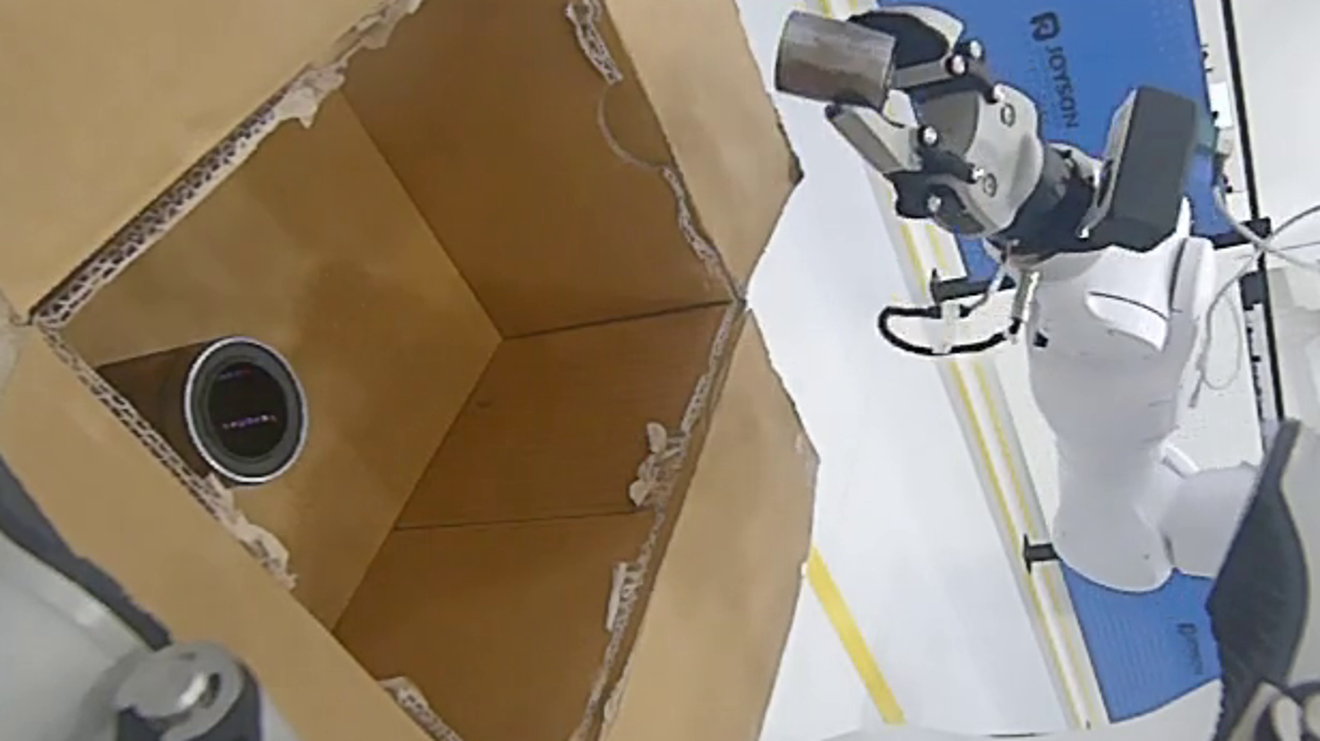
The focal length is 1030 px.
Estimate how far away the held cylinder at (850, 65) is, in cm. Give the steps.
True size ≈ 5.7 cm
Opposite edges: (775, 50), (891, 74)
Size in pixels = sqrt((891 - 775)^2 + (74 - 50)^2) = 118 px
Distance = focal length * true size / size in pixels = 1030 * 5.7 / 118 = 49.8 cm
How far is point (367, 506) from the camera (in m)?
0.48
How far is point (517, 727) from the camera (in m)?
0.38
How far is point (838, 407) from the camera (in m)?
2.93
